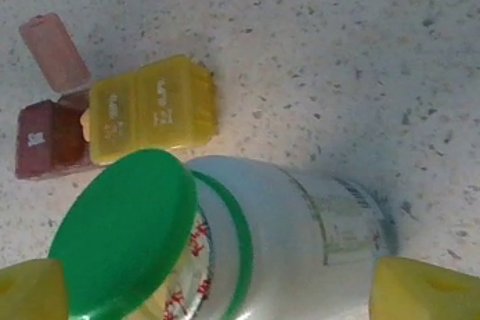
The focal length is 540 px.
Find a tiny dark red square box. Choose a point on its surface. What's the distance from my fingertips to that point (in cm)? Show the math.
Where the fingertips would meet: at (217, 286), depth ≈ 9.3 cm
Tiny dark red square box: at (49, 141), depth ≈ 27.3 cm
Forward = object depth - fingertip depth = 27.3 - 9.3 = 18.0 cm
Right of the fingertips ≈ -8.2 cm
Down from the fingertips ≈ -0.6 cm
Distance = √(forward² + right² + down²) = √(18.0² + (-8.2)² + (-0.6)²) = 19.8 cm
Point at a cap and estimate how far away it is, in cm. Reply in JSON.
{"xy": [127, 234], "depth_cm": 10.9}
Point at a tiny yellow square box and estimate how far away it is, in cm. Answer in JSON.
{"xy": [152, 110], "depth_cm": 23.6}
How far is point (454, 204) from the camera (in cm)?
18.2
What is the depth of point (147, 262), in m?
0.10
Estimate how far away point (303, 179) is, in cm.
16.2
